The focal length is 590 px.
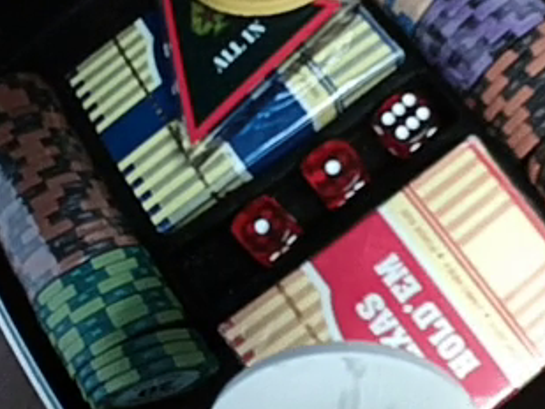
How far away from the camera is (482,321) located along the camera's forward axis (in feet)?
0.496

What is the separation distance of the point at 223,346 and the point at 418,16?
0.361ft

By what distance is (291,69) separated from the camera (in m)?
0.174

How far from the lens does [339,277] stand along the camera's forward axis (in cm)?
16.0

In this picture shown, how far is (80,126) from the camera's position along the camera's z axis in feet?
0.608

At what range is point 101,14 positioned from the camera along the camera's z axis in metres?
0.182

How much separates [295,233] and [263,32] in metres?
0.059

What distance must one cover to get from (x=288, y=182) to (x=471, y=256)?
6.0cm

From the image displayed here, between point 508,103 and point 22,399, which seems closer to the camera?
point 508,103

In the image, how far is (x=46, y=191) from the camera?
163mm

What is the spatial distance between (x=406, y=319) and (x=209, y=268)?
0.062 m

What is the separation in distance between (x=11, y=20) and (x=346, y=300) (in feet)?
0.453

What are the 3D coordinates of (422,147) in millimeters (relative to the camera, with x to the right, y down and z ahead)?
(45, -17, 173)

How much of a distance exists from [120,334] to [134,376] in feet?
0.038

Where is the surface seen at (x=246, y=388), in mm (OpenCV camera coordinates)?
(-4, 28, 89)

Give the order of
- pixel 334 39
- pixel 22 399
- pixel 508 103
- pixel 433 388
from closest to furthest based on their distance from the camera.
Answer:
1. pixel 433 388
2. pixel 508 103
3. pixel 334 39
4. pixel 22 399

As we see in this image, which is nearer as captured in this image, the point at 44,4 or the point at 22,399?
the point at 44,4

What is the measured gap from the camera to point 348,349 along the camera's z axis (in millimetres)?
85

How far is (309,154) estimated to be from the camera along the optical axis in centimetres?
17.6

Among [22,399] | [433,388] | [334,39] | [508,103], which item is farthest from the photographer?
[22,399]

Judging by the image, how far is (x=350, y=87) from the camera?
171 millimetres

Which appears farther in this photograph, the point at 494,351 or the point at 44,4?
the point at 44,4

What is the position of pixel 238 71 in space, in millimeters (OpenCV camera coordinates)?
(-10, -38, 166)
